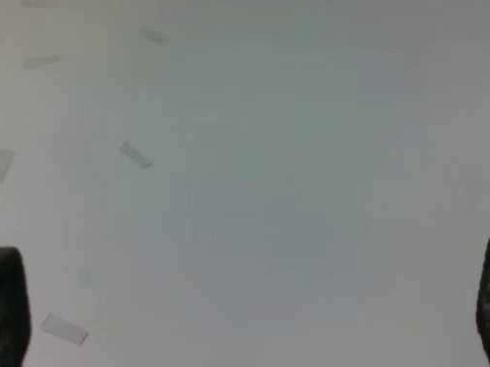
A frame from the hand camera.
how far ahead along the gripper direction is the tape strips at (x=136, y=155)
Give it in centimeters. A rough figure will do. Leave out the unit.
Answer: 32
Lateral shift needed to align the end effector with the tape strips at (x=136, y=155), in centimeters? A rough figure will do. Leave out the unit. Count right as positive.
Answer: -8
